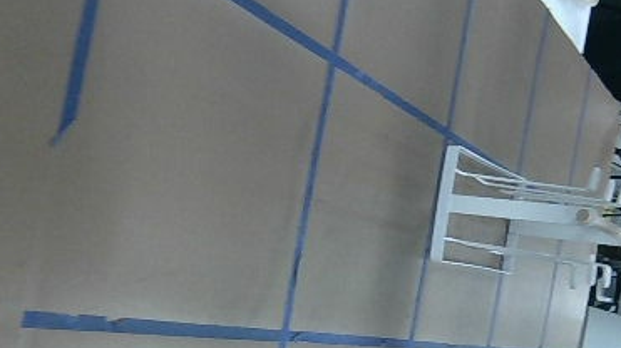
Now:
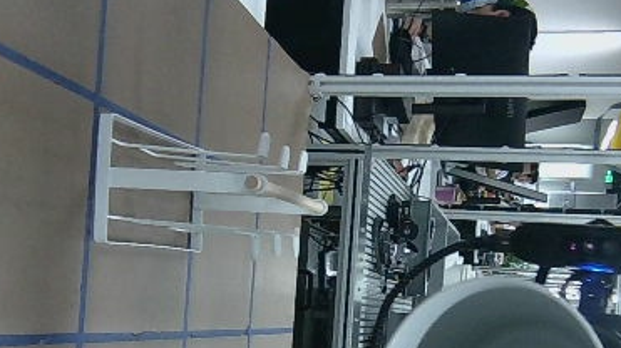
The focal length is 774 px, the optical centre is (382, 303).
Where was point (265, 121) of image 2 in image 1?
[577, 150]
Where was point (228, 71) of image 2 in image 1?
[551, 104]
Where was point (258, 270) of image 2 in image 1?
[554, 294]
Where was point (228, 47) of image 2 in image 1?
[554, 81]
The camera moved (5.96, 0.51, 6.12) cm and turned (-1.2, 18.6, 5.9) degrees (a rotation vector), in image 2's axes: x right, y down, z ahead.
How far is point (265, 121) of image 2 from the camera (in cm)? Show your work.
In image 1: (577, 150)
Lens distortion: small
With the camera's turn undone = (577, 150) rotated by (1.2, -18.6, -5.9) degrees = (305, 131)
Disparity in x = 305 - 265 = 40 px
Pixels from centre = 305 - 382 = -77 px
Depth = (focal length × move right - pixels from centre × move ahead) / disparity = (774 × 5.96 - (-77) × 6.12) / 40 = (4613.04 - (-471.24)) / 40 = 5084.28 / 40 = 127.1 cm
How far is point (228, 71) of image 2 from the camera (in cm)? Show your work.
In image 1: (551, 104)
Lens distortion: small
With the camera's turn undone = (551, 104) rotated by (1.2, -18.6, -5.9) degrees = (275, 86)
Disparity in x = 275 - 228 = 47 px
Pixels from centre = 275 - 382 = -107 px
Depth = (focal length × move right - pixels from centre × move ahead) / disparity = (774 × 5.96 - (-107) × 6.12) / 47 = (4613.04 - (-654.84)) / 47 = 5267.88 / 47 = 112.1 cm
